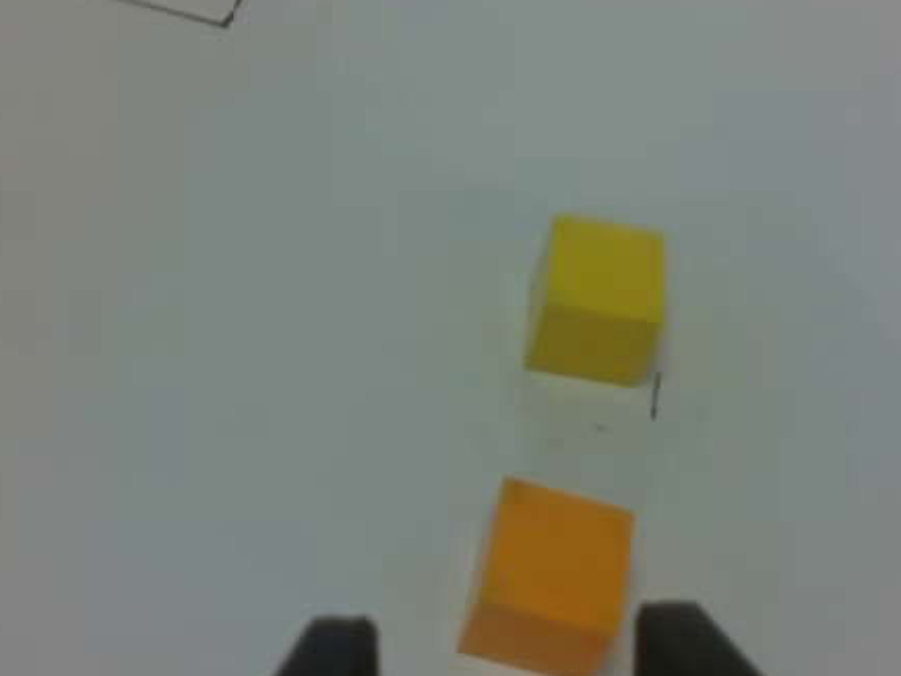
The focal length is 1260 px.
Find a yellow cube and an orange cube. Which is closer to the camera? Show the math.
Yellow cube: at (598, 294), depth ≈ 41.8 cm
Orange cube: at (552, 573), depth ≈ 35.5 cm
Comparison: 35.5 < 41.8
Closer to the camera: orange cube
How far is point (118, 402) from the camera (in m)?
0.409
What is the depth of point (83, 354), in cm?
41.8
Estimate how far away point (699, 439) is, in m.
0.441
